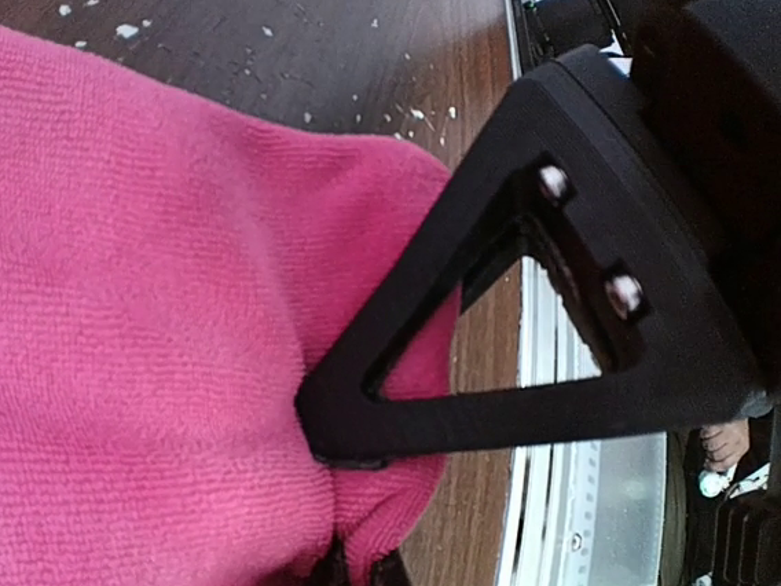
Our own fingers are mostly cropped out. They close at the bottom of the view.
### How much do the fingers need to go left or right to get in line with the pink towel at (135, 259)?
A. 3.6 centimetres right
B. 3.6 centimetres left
B. 3.6 centimetres left

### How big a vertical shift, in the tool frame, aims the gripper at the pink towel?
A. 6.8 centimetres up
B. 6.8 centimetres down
A. 6.8 centimetres up

